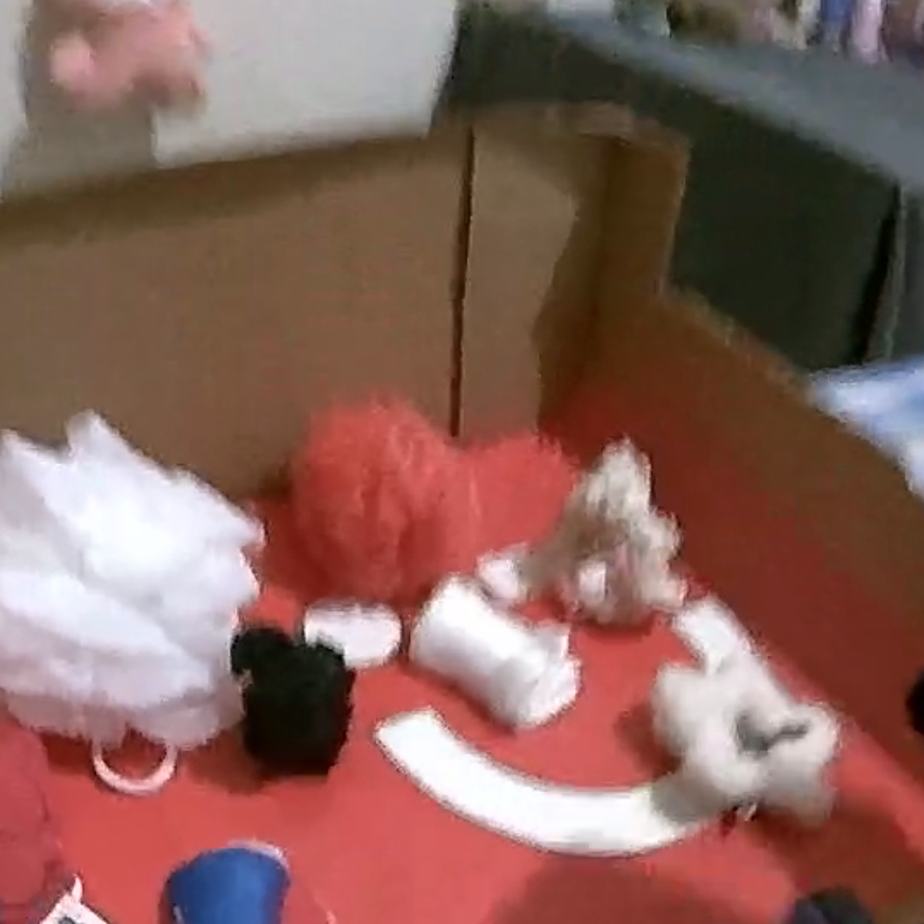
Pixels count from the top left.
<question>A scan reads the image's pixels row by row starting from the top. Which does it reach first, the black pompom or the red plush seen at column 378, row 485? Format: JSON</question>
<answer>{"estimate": "the red plush"}</answer>
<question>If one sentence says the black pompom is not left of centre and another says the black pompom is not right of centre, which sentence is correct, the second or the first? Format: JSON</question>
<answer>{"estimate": "the second"}</answer>
